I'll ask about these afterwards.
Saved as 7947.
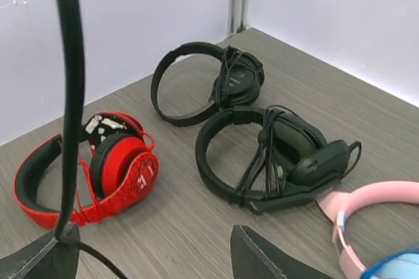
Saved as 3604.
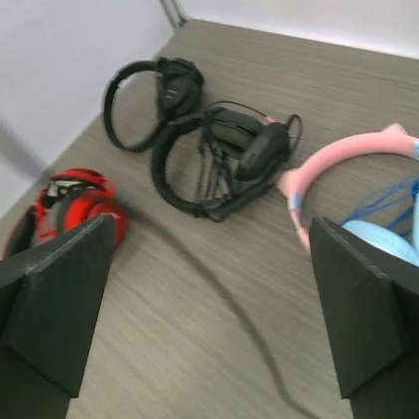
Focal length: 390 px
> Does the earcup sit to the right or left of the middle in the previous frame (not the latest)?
left
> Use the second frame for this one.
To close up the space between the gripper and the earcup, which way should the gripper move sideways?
right
